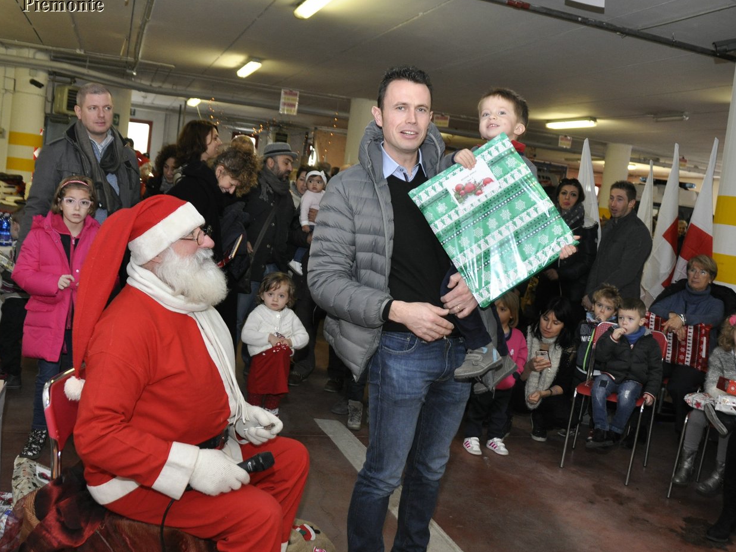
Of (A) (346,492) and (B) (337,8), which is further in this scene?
(B) (337,8)

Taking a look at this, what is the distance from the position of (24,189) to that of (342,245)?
8.96 m

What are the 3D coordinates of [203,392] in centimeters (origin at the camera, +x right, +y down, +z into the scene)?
(-51, 36, 211)

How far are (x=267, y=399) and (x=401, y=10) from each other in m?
4.99

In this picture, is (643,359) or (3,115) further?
(3,115)

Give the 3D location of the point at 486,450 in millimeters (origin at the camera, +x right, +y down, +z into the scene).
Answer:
(846, 1247, 4800)

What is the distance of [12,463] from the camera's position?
11.6 ft

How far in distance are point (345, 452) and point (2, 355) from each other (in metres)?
2.66

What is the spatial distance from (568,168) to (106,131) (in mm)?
22473

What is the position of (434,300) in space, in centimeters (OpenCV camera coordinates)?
(24, 9, 243)

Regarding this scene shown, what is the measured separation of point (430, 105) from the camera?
7.80ft

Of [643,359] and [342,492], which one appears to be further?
[643,359]

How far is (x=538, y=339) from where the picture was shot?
5.34 m

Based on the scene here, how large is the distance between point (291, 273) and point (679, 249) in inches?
168

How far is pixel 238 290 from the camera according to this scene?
477 cm

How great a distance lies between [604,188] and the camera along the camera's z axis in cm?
1749

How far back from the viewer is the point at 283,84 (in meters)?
14.0

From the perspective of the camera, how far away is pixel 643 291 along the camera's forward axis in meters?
6.50

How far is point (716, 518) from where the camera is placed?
411 centimetres

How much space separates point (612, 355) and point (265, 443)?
10.6 feet

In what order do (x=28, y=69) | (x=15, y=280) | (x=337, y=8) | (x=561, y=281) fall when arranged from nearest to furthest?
(x=15, y=280), (x=561, y=281), (x=337, y=8), (x=28, y=69)

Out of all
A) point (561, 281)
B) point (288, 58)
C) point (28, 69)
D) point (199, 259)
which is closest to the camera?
point (199, 259)

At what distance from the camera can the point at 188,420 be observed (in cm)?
207
